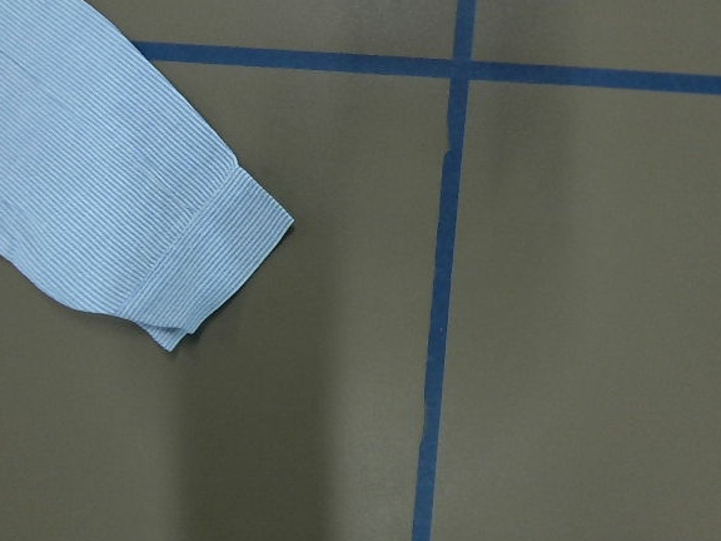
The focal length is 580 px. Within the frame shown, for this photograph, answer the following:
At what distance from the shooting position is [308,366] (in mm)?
327

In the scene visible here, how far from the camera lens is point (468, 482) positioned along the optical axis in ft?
1.07

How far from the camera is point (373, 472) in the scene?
0.33m

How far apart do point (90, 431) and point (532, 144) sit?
298mm

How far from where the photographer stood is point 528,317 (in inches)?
12.57

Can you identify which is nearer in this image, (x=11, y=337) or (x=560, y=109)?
(x=560, y=109)

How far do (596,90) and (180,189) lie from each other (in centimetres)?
23.3

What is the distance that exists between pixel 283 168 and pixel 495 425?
184 millimetres

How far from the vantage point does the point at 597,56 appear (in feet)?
1.01

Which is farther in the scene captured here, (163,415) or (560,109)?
(163,415)

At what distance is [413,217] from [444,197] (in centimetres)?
2.0

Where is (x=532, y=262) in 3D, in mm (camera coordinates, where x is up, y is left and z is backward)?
(5, -94, -317)

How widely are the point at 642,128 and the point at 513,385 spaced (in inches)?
6.08

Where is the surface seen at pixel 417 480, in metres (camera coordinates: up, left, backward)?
(-0.117, -0.032, -0.327)

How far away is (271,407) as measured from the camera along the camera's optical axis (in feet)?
1.08

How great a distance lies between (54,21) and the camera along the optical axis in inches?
12.55

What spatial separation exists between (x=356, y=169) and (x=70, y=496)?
0.825ft

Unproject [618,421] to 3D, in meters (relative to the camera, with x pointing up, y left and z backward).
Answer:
(-0.082, -0.141, -0.321)

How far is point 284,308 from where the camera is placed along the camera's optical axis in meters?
0.33

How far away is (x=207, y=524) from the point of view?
0.34 meters
